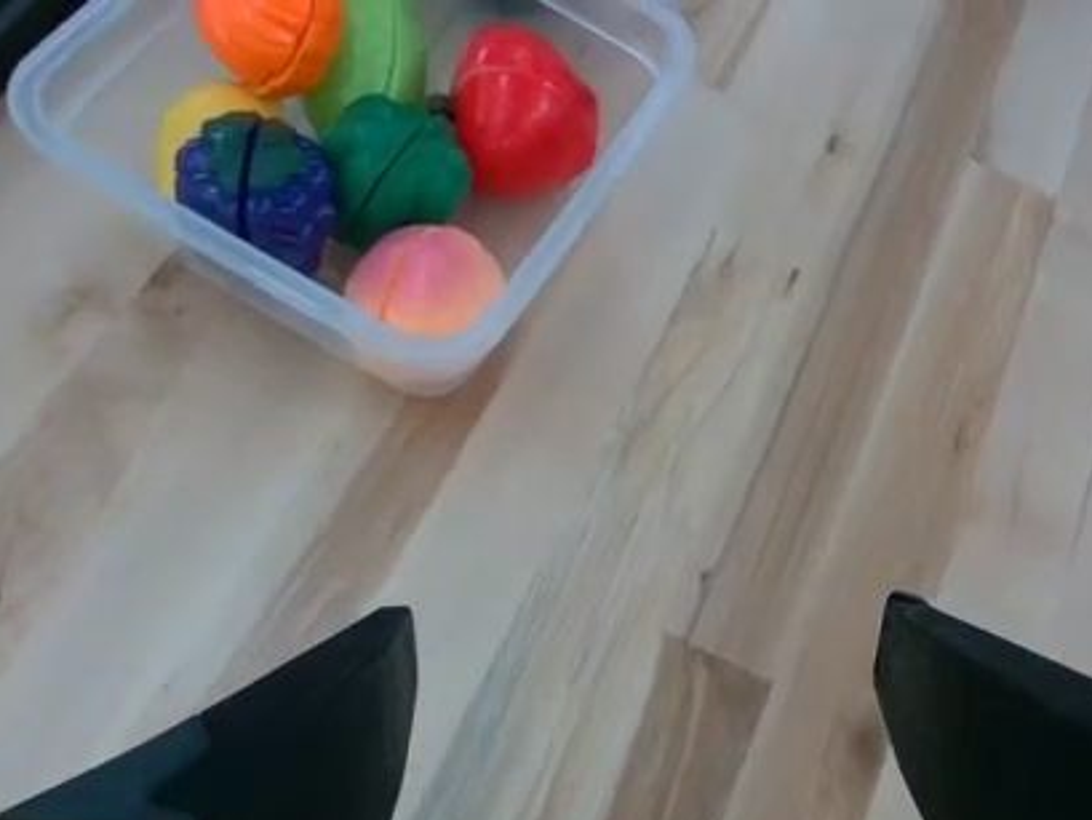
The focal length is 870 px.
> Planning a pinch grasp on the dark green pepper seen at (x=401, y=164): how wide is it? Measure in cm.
~4.2 centimeters
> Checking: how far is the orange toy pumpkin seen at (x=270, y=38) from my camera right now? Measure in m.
~0.276 meters
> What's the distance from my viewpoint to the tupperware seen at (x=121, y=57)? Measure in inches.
~11.0 inches
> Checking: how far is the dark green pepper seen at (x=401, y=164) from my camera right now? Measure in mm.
~280 millimeters
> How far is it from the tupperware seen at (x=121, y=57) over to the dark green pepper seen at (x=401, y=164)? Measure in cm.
~9.8 centimeters
